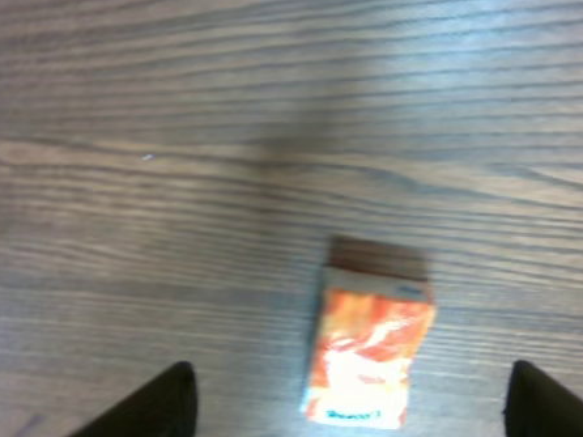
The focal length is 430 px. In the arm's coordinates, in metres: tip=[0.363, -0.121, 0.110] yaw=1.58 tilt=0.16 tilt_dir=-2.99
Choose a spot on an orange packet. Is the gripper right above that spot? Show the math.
Orange packet: at (379, 310)
Going straight down, the gripper lands at: (349, 233)
Error right in the picture ≈ 0.015 m
Error up in the picture ≈ -0.028 m
Picture right, in the arm's axes = (cos(yaw), sin(yaw)) = (cos(1.58), sin(1.58)) = (-0.009, 1.000)
Picture up, in the arm's axes = (-sin(yaw), cos(yaw)) = (-1.000, -0.009)
Move = error right * picture right + error up * picture up = 0.015 * (-0.009, 1.000) + (-0.028) * (-1.000, -0.009) = (0.028, 0.015) m
Goal = tip + move = (0.363, -0.121) + (0.028, 0.015) = (0.391, -0.106) m
Distance to move = sqrt(0.028^2 + 0.015^2) = 0.032 m
Lined up (within 0.02 m)? 0.032 >= 0.02, so no
